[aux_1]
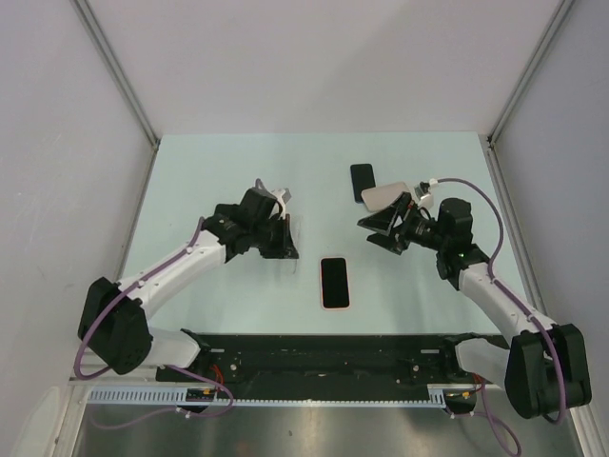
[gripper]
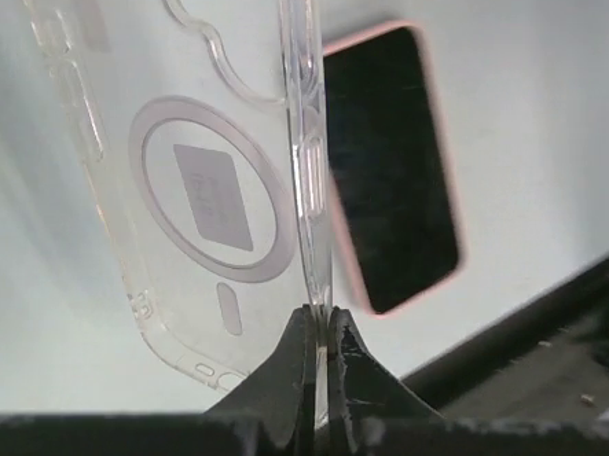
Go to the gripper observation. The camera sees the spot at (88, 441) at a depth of 33 mm.
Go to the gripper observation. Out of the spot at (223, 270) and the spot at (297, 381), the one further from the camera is the spot at (223, 270).
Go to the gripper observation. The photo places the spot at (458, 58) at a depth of 293 mm.
